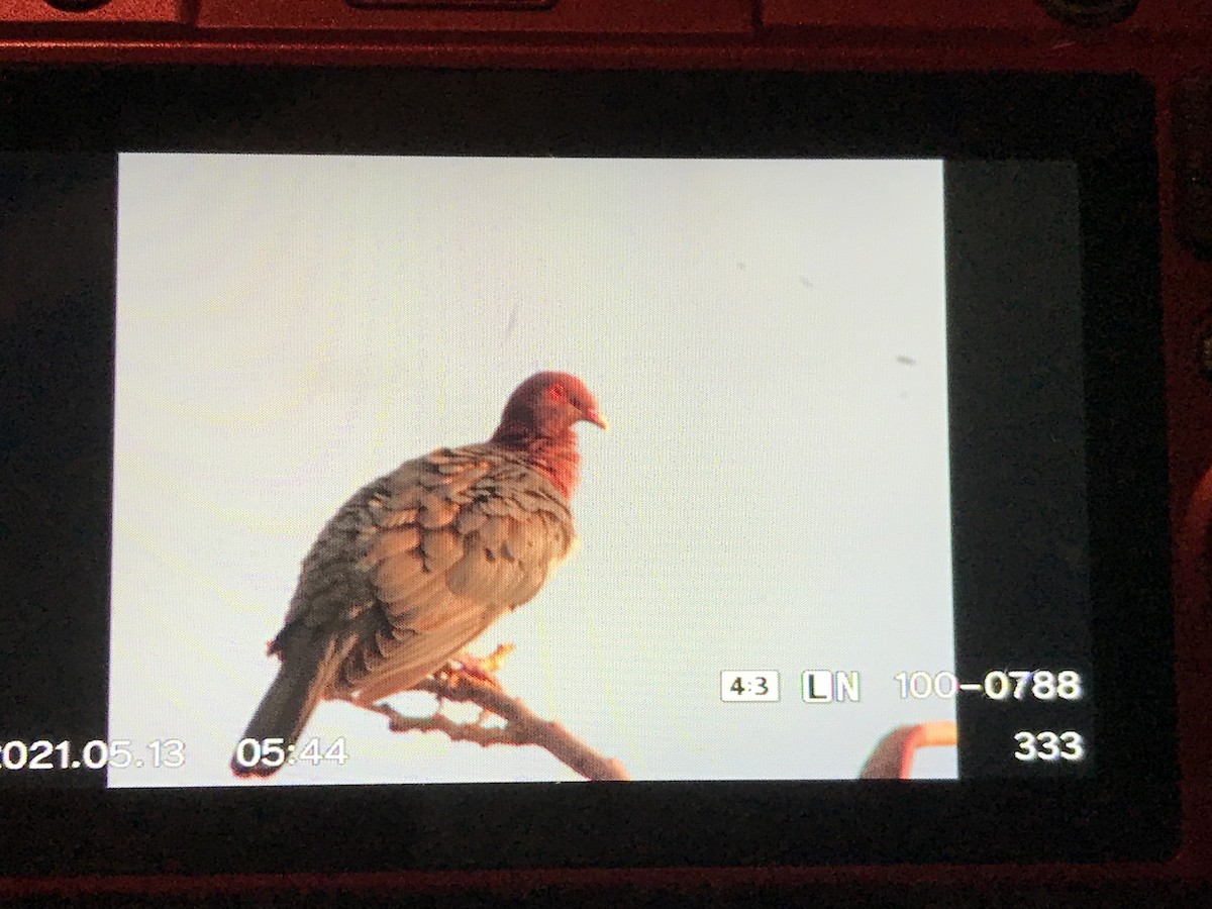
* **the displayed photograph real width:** 4.7 cm
